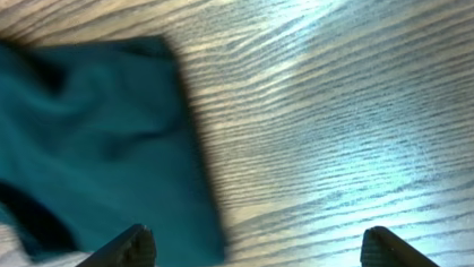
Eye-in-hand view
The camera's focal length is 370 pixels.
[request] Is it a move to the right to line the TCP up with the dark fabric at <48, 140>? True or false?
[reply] false
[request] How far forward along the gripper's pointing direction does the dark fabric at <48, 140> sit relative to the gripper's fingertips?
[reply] about 13.1 cm
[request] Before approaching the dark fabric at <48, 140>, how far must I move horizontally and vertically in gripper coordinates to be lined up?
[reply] 13.4 cm to the left and 4.3 cm down
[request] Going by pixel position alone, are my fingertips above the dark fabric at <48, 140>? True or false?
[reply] false
